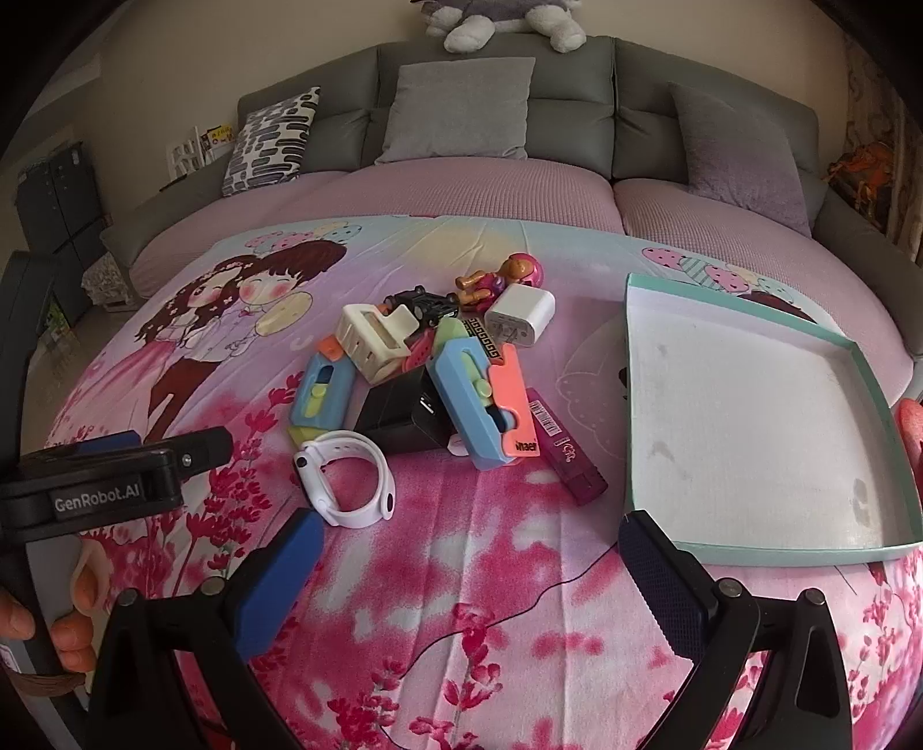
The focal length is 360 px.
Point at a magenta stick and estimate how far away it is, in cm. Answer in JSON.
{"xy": [568, 462], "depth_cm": 18.8}
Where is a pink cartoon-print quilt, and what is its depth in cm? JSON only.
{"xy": [461, 548], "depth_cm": 16.4}
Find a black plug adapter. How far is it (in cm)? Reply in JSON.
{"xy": [397, 422], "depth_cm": 17.7}
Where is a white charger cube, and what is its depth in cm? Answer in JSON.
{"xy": [519, 318], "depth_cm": 25.0}
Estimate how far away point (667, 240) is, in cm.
45.2
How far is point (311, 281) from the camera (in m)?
0.351
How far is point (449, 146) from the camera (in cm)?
72.7
